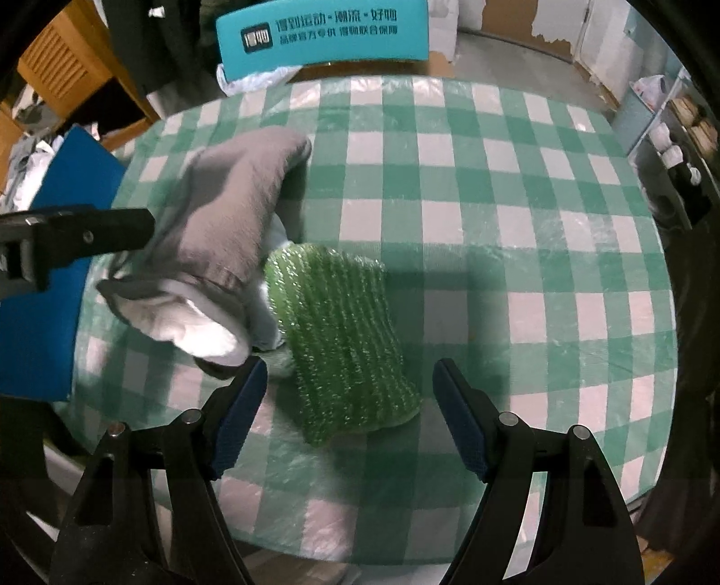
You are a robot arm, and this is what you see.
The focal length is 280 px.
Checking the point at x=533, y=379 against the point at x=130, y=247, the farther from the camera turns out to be the point at x=533, y=379.
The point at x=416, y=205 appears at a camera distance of 196 millimeters.
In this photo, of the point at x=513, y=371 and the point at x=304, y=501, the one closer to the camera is the point at x=304, y=501.
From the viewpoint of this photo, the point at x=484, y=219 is 185 millimeters away.
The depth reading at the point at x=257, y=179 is 153 millimeters.
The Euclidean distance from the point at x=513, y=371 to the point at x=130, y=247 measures 221 millimeters.
